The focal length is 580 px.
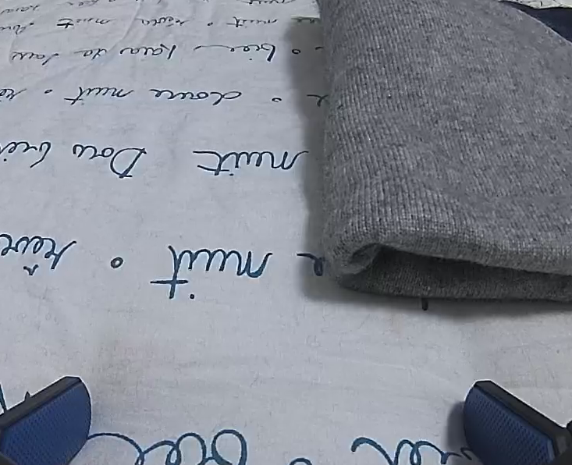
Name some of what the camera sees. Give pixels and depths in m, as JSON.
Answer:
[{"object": "white bedspread", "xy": [18, 209], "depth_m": 0.208}, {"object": "grey knit garment", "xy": [526, 147], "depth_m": 0.199}]

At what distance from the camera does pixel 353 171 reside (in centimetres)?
18.4

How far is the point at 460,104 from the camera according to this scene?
210 mm

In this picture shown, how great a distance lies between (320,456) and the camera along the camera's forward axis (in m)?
0.131

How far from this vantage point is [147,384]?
14.6 centimetres

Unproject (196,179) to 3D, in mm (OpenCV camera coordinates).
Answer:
(-35, -21, 225)

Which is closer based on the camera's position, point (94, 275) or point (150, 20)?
point (94, 275)

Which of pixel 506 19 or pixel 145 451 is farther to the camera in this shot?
pixel 506 19

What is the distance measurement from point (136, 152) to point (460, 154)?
0.134 metres

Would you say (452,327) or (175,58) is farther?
(175,58)

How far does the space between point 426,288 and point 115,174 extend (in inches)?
5.18

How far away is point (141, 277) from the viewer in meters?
0.179

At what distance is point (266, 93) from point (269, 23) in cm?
12.2

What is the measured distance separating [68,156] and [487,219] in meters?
0.174

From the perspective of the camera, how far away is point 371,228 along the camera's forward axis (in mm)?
159

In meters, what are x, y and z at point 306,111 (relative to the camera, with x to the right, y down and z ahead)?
(0.010, -0.059, 0.282)

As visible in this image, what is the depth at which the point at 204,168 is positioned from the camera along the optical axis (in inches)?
9.12

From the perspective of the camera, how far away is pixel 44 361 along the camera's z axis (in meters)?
0.150
